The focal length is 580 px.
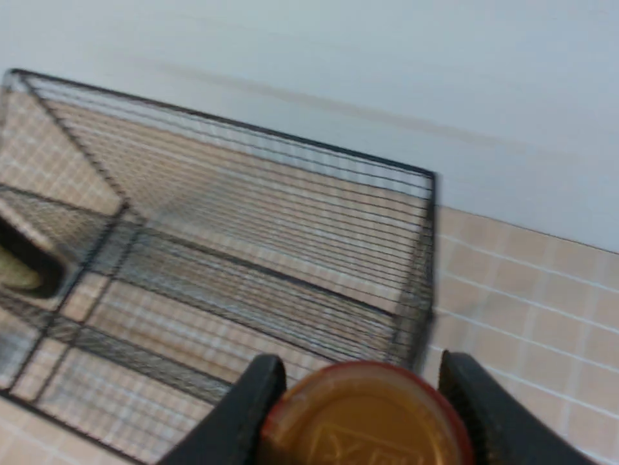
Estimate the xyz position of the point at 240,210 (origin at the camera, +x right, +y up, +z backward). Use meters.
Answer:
(-0.081, 0.026, -0.697)

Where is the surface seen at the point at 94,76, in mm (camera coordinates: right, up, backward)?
(-256, 186, -722)

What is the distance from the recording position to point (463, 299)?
584 mm

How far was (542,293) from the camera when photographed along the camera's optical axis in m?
0.571

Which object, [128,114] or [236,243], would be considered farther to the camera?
[128,114]

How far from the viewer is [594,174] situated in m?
0.487

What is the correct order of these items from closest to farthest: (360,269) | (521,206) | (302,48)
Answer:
(302,48)
(521,206)
(360,269)

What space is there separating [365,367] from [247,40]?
1.606 ft

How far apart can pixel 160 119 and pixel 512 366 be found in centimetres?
50.9

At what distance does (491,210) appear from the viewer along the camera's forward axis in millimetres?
607

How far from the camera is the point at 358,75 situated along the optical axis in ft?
1.670

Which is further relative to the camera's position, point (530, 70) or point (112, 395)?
point (112, 395)

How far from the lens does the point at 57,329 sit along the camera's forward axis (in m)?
0.657

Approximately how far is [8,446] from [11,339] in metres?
0.118

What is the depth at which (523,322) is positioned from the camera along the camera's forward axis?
0.560 m

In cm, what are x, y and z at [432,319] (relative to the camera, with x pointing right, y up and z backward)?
(12.3, -8.7, -57.6)

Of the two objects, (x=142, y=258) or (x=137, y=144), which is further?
(x=137, y=144)

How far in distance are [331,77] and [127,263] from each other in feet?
1.078

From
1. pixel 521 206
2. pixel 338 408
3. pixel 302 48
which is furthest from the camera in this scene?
pixel 521 206

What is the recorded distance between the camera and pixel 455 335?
56.7cm

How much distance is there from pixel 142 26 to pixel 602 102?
42.5 cm

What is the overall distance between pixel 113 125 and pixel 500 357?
0.569 meters

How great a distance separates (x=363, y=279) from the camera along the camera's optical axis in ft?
2.036
